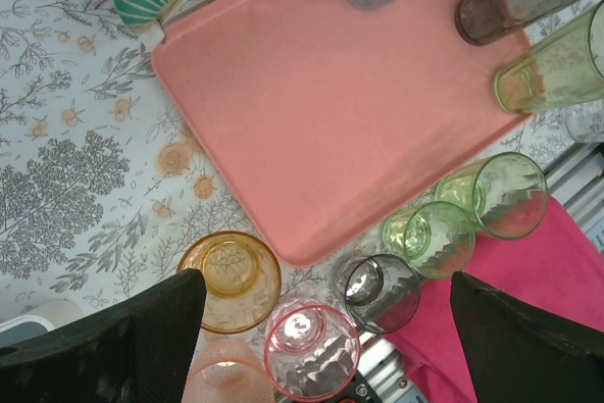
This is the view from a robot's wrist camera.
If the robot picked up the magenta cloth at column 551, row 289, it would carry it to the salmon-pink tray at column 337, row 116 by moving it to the left in the frame.
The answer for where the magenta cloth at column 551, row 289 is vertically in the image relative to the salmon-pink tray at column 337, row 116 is down.
